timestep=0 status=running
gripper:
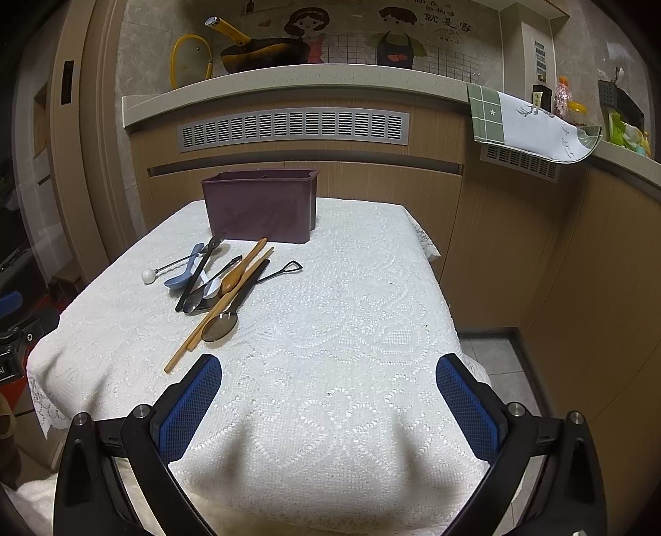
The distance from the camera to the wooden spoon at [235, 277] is 0.302 meters.
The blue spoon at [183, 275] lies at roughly 0.297 meters from the camera.
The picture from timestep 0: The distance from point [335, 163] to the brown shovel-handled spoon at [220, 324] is 0.472 meters.
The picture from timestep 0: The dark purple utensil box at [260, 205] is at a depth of 0.374 meters.
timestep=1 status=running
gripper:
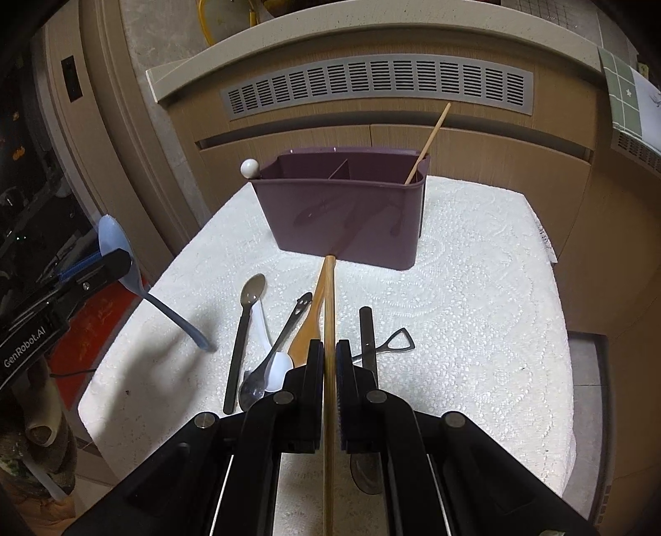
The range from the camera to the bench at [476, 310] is 0.220 meters.
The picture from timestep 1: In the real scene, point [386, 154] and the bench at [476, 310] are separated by 0.189 meters, point to point.
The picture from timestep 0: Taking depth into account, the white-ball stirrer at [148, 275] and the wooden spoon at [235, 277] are 0.141 meters apart.
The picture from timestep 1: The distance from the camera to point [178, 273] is 0.341 meters.
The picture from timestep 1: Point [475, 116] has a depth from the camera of 0.319 meters.
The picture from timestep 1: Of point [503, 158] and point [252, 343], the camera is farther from point [503, 158].
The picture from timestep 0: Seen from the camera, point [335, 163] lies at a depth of 0.573 meters.
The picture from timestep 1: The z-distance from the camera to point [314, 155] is 0.293 meters.
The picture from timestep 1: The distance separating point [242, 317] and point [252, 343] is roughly 0.033 meters.
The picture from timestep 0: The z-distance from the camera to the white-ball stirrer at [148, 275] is 0.298 meters.
